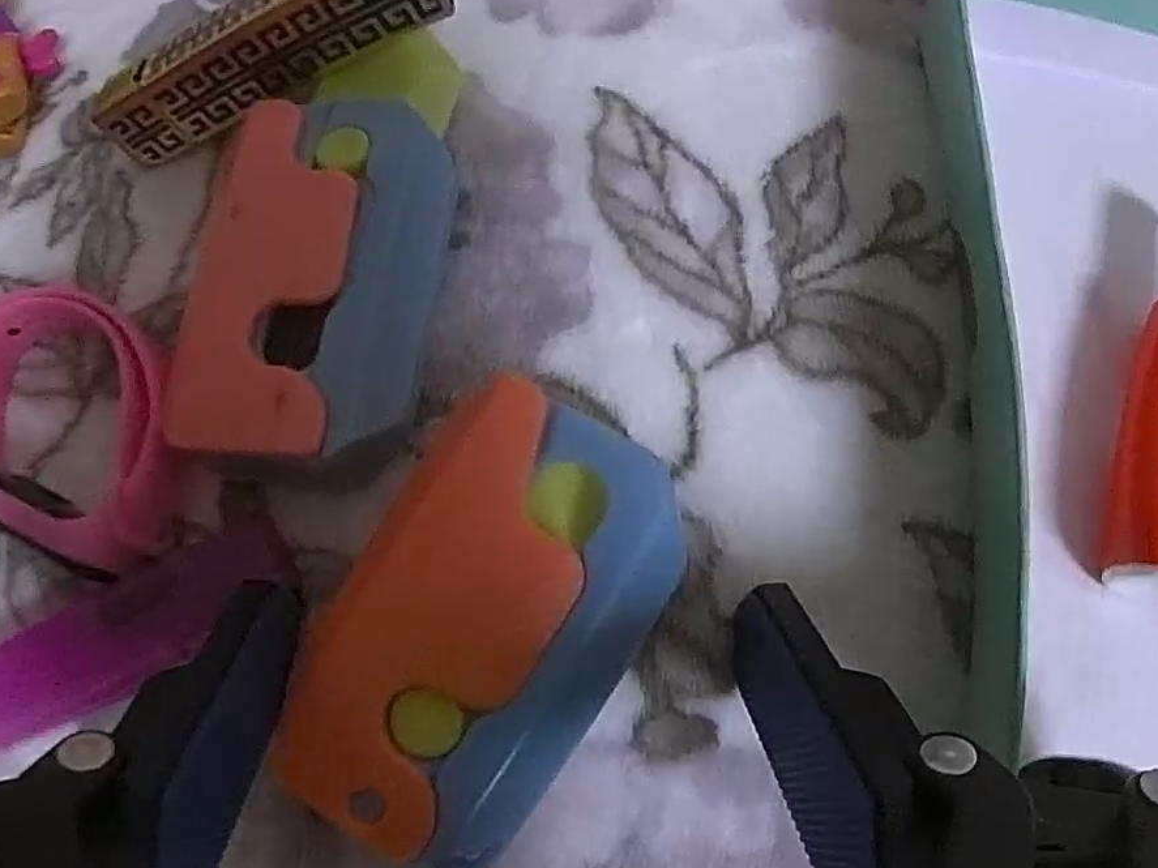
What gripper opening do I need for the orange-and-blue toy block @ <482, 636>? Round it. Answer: About 4 cm across.
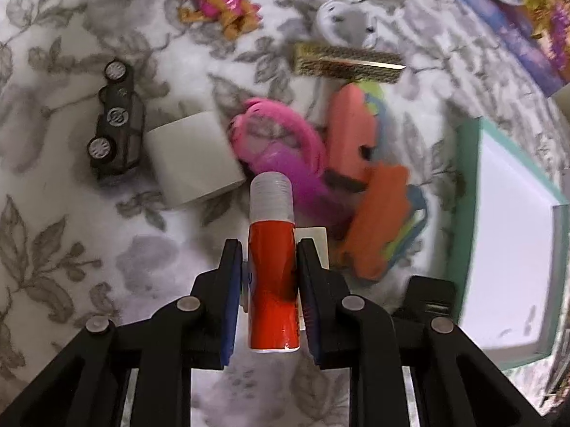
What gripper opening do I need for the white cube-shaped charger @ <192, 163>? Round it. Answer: About 4 cm across.
